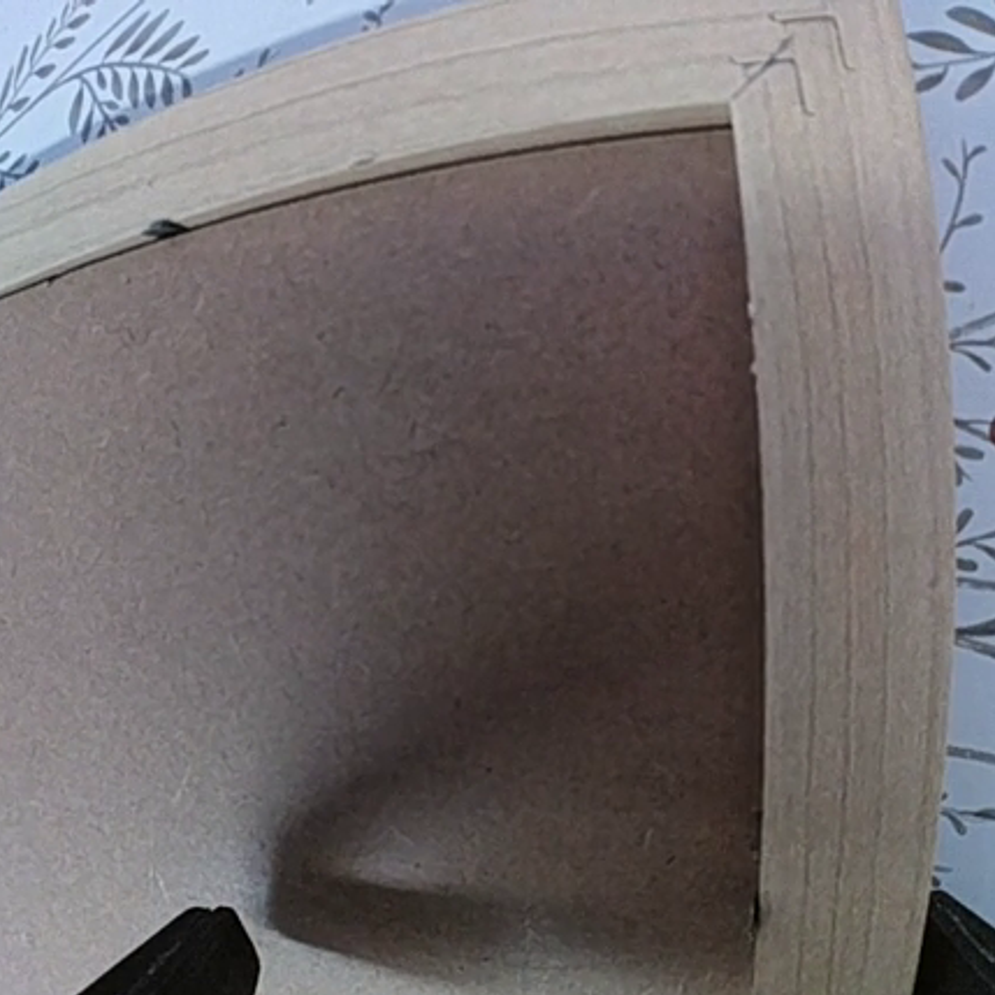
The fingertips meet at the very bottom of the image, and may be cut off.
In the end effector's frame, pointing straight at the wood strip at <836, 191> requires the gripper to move up.
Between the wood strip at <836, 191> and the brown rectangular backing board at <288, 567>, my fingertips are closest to the brown rectangular backing board.
